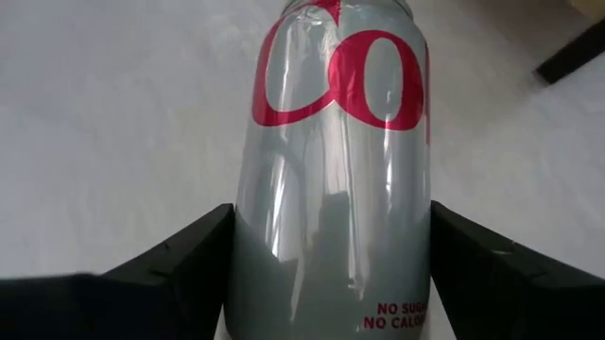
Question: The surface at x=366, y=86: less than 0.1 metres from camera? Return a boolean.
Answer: True

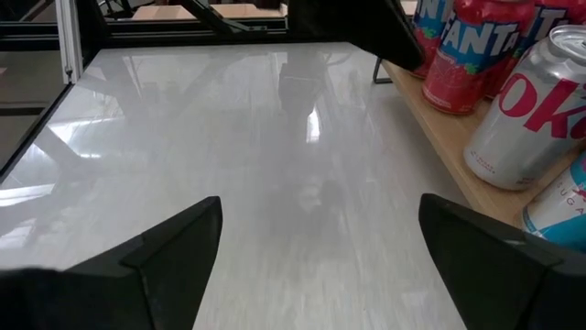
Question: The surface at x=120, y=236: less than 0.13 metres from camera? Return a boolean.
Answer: False

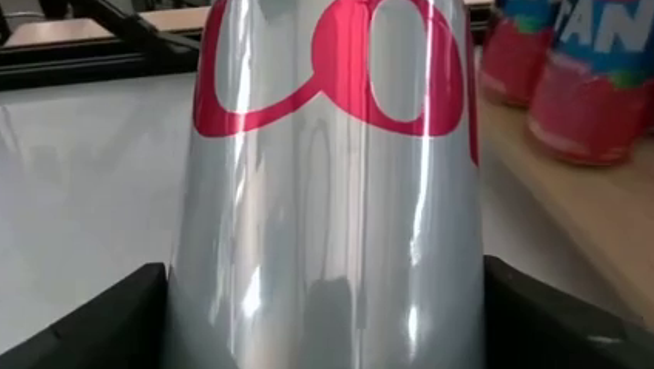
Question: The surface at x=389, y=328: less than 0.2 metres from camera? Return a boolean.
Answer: True

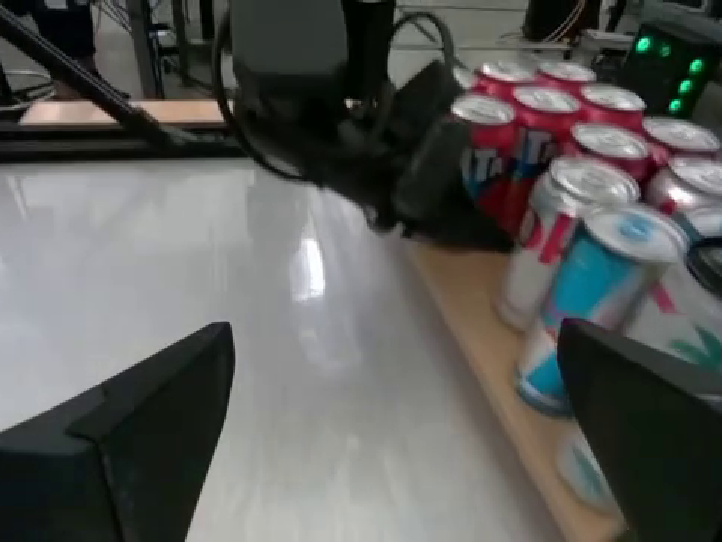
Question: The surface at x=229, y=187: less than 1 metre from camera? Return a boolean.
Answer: True

